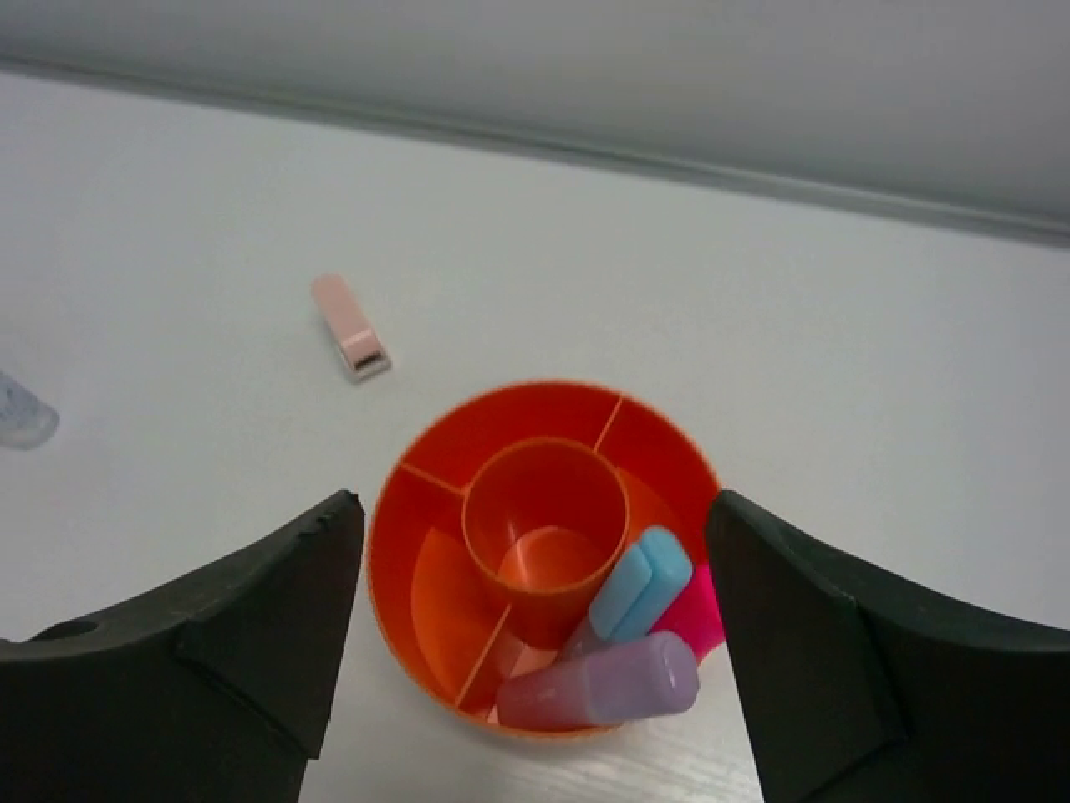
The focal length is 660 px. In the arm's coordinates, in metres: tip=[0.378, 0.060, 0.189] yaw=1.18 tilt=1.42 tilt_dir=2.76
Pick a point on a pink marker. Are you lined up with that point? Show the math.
Pink marker: at (692, 618)
Going straight down, the gripper lands at: (559, 647)
Offset right in the image ~ 0.049 m
Offset up in the image ~ 0.003 m
Image right, in the arm's axes = (cos(yaw), sin(yaw)) = (cos(1.18), sin(1.18)) = (0.381, 0.925)
Image up, in the arm's axes = (-sin(yaw), cos(yaw)) = (-0.925, 0.381)
Move = offset right * image right + offset up * image up = 0.049 * (0.381, 0.925) + 0.003 * (-0.925, 0.381) = (0.016, 0.046) m
New position = tip + move = (0.378, 0.060) + (0.016, 0.046) = (0.394, 0.106) m
Distance to move = sqrt(0.016**2 + 0.046**2) = 0.049 m
Lined up (within 0.02 m)? 0.049 >= 0.02, so no
